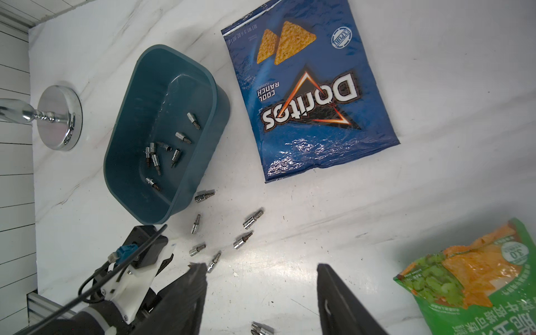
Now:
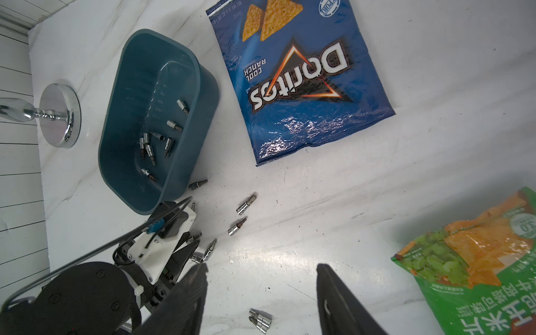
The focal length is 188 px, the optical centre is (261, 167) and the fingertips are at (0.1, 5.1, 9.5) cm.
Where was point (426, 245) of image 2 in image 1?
[426, 267]
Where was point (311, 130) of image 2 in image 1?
[320, 153]
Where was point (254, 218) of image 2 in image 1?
[260, 232]
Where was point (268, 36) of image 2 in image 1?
[282, 61]
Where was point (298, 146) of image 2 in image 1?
[307, 166]
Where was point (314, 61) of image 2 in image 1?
[326, 89]
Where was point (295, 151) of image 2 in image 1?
[304, 171]
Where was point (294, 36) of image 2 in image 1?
[307, 63]
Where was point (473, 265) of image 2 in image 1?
[468, 287]
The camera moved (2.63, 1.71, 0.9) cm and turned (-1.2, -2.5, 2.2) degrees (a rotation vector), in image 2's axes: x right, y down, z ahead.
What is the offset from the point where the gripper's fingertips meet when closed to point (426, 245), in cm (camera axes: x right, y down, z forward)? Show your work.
Match in image 1: (426, 267)
Lens distortion: small
Without the rotation = (426, 267) rotated by (1.2, 2.5, -2.2) degrees = (443, 259)
Parallax in x = 443 - 426 = 17 px
Pixels from centre = 443 - 261 = 182 px
Depth = (focal length × move right - pixels from centre × move ahead) / parallax = (188 × 2.63 - 182 × 0.9) / 17 = (494.44 - 163.8) / 17 = 330.64 / 17 = 19.4 cm
Right of the camera ≈ 17.1 cm
Down from the camera ≈ 7.5 cm
Offset = (right, down, depth) - fingertips = (17.1, 7.5, 19.4) - (0.1, 5.1, 9.5) = (17.0, 2.4, 9.9) cm
Would closing now pinch that exact spot? no
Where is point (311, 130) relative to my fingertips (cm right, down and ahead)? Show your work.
Match in image 1: (320, 153)
Lens distortion: small
Without the rotation = (320, 153) rotated by (1.2, 2.5, -2.2) degrees = (329, 146)
Parallax in x = 329 - 311 = 18 px
Pixels from centre = 329 - 261 = 68 px
Depth = (focal length × move right - pixels from centre × move ahead) / parallax = (188 × 2.63 - 68 × 0.9) / 18 = (494.44 - 61.2) / 18 = 433.24 / 18 = 24.1 cm
Right of the camera ≈ 6.3 cm
Down from the camera ≈ -4.4 cm
Offset = (right, down, depth) - fingertips = (6.3, -4.4, 24.1) - (0.1, 5.1, 9.5) = (6.2, -9.5, 14.6) cm
Would closing now pinch that exact spot? no
